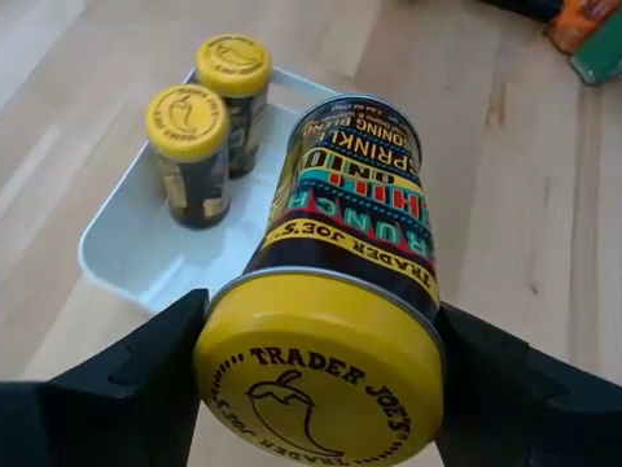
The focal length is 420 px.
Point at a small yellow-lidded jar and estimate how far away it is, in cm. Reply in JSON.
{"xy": [233, 65], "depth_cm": 26.2}
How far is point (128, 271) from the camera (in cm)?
31.1
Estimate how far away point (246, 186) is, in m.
0.358
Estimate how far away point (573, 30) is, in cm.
45.5
